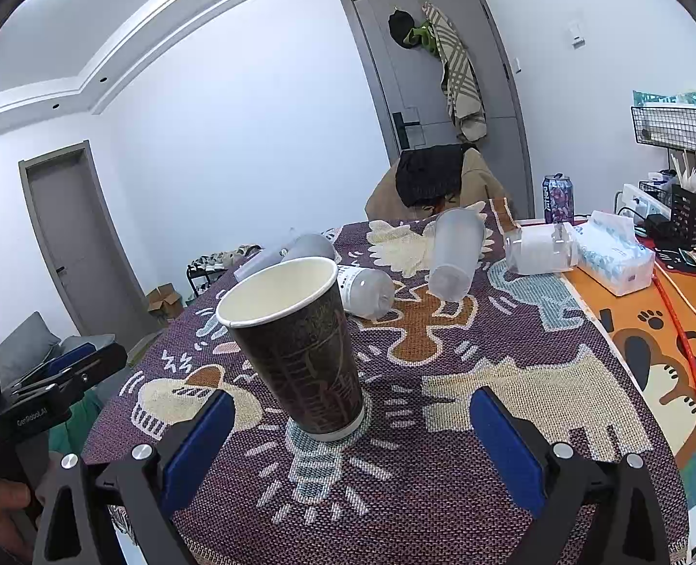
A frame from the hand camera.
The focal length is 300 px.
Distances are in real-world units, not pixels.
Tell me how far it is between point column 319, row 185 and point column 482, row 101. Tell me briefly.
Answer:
roughly 1.16 meters
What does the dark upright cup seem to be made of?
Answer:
Paper or cardboard
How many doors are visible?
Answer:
Two doors
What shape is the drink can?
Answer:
The drink can is a cylinder.
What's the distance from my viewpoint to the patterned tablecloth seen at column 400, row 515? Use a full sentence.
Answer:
The camera is 0.15 meters from the patterned tablecloth seen at column 400, row 515.
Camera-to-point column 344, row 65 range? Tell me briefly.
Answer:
Roughly 1.48 meters.
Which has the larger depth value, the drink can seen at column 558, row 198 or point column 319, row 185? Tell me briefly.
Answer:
It's point column 319, row 185.
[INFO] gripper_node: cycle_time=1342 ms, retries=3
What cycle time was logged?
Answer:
The logged cycle time was 1342 ms.
